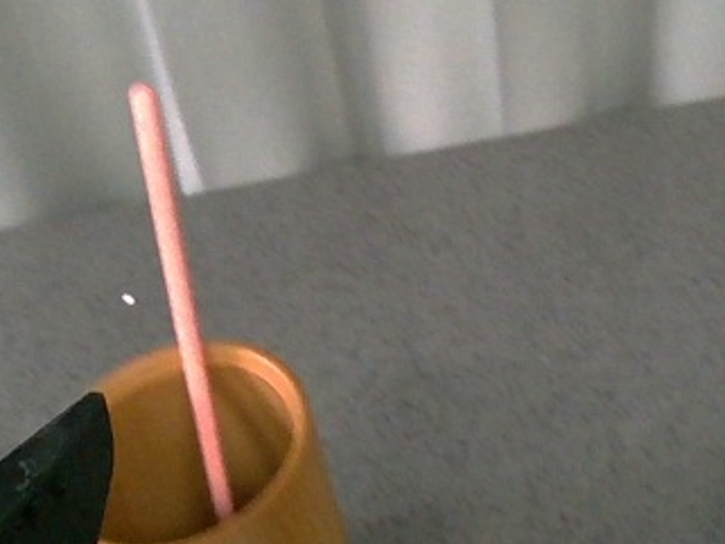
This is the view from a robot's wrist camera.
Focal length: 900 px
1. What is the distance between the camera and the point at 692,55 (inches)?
24.2 in.
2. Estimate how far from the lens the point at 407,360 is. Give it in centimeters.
47.9 cm.
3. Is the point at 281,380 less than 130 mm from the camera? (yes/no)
No.
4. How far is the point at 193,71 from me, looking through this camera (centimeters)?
56.2 cm.
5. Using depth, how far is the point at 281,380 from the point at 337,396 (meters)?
0.173 m.
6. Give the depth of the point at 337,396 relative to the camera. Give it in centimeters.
46.6 cm.
